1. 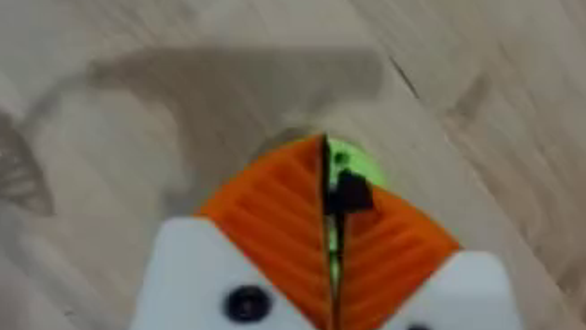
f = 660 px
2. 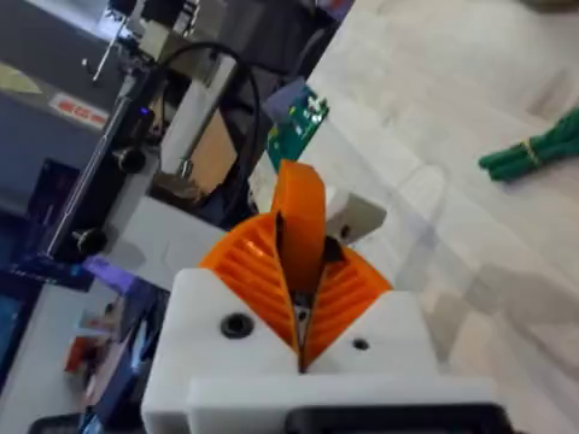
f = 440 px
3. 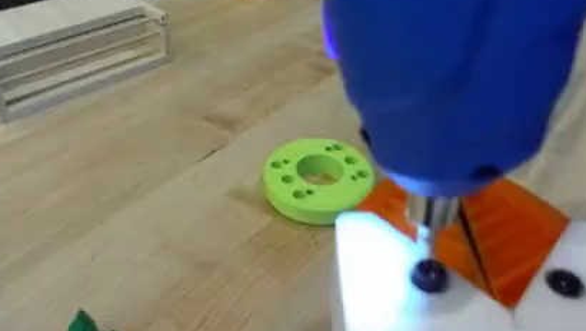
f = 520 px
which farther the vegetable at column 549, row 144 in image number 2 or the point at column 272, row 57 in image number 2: point at column 272, row 57 in image number 2
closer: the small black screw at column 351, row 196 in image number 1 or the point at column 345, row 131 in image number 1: small black screw at column 351, row 196 in image number 1
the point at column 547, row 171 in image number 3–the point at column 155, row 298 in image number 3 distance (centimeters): 35
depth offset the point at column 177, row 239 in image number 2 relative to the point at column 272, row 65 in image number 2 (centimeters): -125
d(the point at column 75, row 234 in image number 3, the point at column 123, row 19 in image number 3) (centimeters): 26
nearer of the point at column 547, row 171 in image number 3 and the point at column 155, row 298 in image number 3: point at column 155, row 298 in image number 3
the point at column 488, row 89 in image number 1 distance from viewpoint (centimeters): 42
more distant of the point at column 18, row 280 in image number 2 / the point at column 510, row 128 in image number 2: point at column 18, row 280 in image number 2
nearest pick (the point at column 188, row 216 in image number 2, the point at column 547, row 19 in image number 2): point at column 188, row 216 in image number 2
